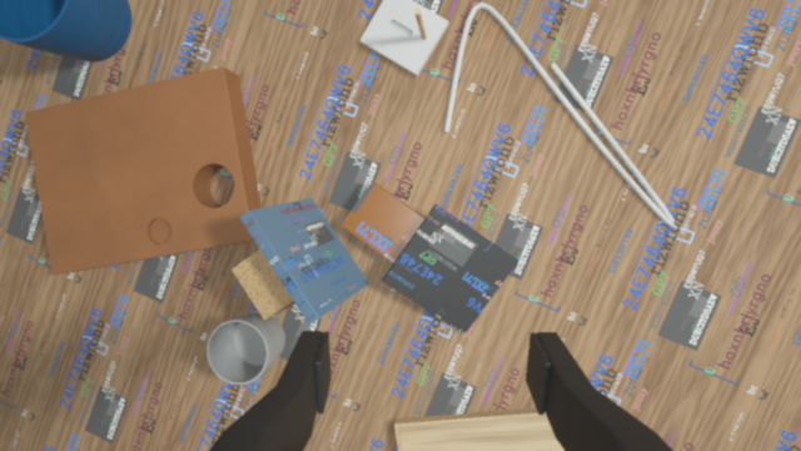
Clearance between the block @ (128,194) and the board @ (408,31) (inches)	5 inches
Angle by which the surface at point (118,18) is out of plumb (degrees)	8°
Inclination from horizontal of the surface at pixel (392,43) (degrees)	0°
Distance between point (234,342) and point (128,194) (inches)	7 inches
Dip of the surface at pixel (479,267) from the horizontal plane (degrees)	16°
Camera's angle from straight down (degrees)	9°
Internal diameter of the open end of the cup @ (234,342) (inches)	2 inches
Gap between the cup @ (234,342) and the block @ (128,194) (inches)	3 inches
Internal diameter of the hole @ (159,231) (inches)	1 inch
